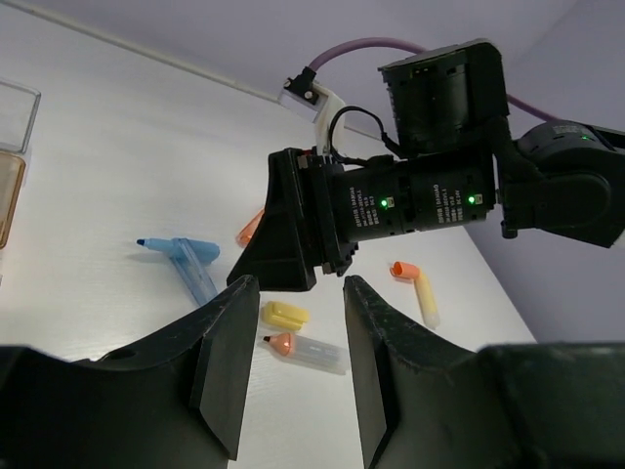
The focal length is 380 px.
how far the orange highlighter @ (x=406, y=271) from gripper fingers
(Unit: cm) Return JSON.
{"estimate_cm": 43.6}
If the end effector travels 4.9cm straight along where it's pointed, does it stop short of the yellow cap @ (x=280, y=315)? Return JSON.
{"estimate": true}
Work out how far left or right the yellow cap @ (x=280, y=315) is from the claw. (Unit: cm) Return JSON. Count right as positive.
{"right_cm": -2.8}
